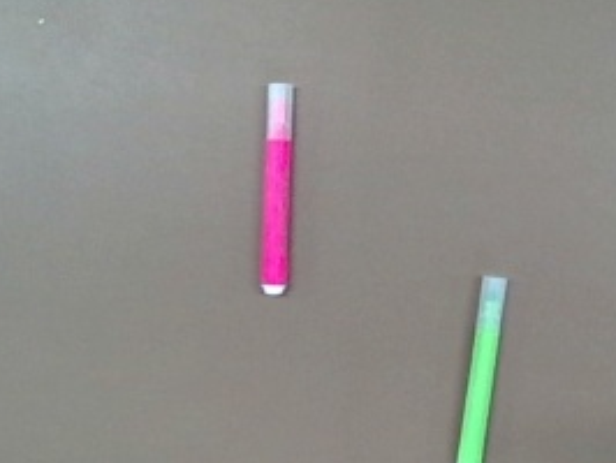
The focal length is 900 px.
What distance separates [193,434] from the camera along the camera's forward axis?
0.590 m

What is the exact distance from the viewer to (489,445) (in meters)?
0.578

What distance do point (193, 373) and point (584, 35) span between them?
0.332m

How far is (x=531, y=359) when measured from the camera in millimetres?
574

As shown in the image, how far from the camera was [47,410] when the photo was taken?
23.44 inches

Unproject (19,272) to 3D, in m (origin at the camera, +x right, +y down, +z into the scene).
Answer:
(-0.185, 0.027, 0.593)

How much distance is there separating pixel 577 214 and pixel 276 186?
0.635 feet

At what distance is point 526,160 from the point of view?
56.9 cm

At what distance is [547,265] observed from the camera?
571 millimetres

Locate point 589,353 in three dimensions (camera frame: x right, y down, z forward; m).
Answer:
(0.184, 0.080, 0.571)

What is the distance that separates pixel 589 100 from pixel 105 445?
0.386 meters

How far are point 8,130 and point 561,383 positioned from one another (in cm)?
39.2

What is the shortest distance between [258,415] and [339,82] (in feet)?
0.728

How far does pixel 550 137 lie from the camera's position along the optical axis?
56.8 centimetres

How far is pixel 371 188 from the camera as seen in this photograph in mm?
577

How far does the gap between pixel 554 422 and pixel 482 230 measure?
13.6cm

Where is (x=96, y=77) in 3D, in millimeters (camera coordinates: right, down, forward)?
(-133, -97, 585)

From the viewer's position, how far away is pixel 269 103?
57.2 centimetres
